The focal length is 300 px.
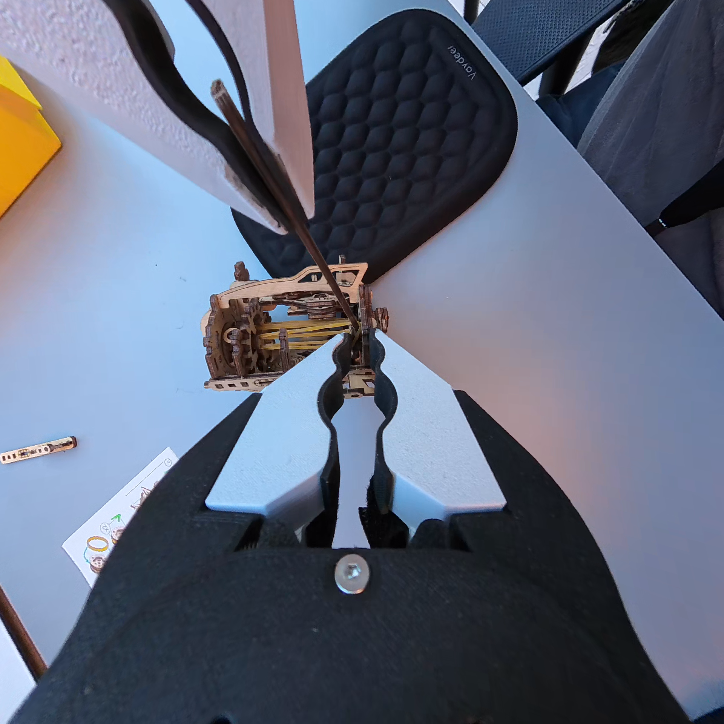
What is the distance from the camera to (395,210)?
7.41 inches

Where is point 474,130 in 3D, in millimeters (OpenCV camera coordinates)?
(66, -135, 177)

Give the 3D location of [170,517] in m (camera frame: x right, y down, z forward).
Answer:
(-0.039, 0.032, 0.062)

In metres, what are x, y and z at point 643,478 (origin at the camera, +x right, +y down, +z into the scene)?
(0.170, 0.071, 0.184)

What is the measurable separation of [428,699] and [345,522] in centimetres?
19.5

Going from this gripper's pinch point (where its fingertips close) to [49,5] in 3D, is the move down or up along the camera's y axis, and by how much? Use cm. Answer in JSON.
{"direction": "up", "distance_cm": 4.5}

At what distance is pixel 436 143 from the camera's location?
18.2cm

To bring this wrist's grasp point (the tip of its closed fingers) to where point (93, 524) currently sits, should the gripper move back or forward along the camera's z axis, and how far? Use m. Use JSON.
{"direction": "forward", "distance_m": 0.105}

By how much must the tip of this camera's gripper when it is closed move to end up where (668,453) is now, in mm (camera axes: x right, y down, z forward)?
(184, 69, 29)

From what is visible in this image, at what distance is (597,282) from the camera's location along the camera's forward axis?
185 millimetres

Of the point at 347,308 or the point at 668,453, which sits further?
the point at 668,453

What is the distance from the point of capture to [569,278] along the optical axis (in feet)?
0.617

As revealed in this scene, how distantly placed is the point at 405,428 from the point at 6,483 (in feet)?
1.291

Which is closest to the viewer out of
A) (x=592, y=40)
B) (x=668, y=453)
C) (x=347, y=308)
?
(x=347, y=308)

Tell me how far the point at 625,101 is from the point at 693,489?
268mm

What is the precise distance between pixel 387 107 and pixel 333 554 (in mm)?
234

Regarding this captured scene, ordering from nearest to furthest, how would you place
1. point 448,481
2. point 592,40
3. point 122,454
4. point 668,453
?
1. point 448,481
2. point 668,453
3. point 122,454
4. point 592,40

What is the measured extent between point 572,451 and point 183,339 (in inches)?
11.25

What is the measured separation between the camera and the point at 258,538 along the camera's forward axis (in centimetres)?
6.1

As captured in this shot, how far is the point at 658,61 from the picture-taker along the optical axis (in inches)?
7.79

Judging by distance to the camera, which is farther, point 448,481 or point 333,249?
point 333,249

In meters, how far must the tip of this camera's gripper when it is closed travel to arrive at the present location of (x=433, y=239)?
0.096

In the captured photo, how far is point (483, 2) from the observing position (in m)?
0.913

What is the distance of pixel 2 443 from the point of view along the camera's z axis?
27.3 centimetres

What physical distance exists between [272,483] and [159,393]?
224 millimetres

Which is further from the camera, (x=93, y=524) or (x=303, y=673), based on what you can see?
(x=93, y=524)

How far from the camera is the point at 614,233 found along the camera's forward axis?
183 mm
